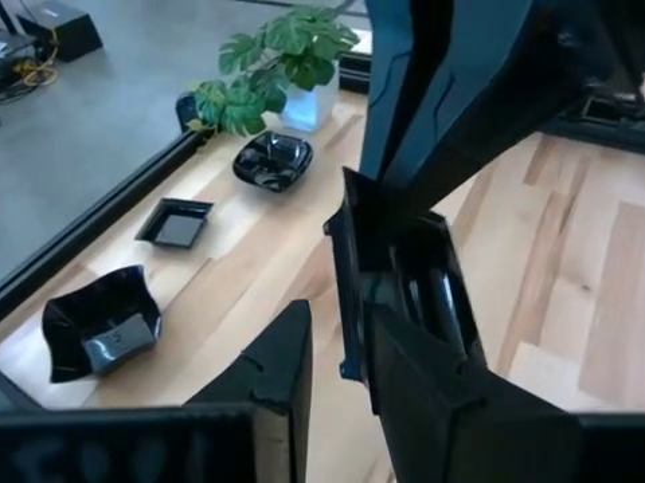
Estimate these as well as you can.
Input: what is distance of point (179, 66) to the camera
Reply in plain English.
Output: Point (179, 66) is at a depth of 261.6 cm.
Input: What's the distance to point (527, 43) from the camera position? Reply in plain English.
Output: In camera coordinates, point (527, 43) has a depth of 9.9 cm.
Input: Of point (210, 171) and point (448, 286), which one is farther from the camera? Reply in plain English.
Output: Between point (448, 286) and point (210, 171), the one lying at greater depth is point (210, 171).
Input: depth of point (640, 227)
Reply in plain English.
Output: The picture puts point (640, 227) at a depth of 40.4 cm.
Input: Say the depth of point (328, 46). Reply in plain English.
Output: The z-distance from the camera to point (328, 46) is 45.1 cm.
Input: What distance separates point (442, 356) from the camera? Reply in plain English.
Output: From the lens, point (442, 356) is about 7.6 cm away.
